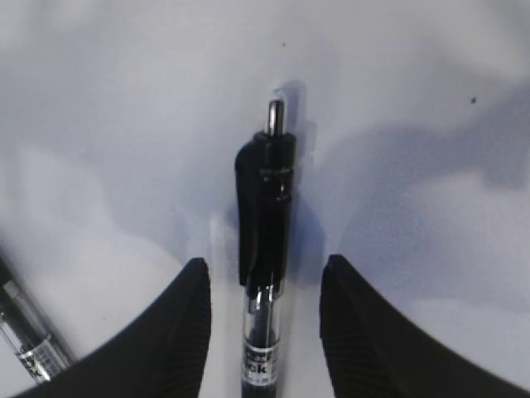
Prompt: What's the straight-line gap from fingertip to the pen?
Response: 1.0 centimeters.

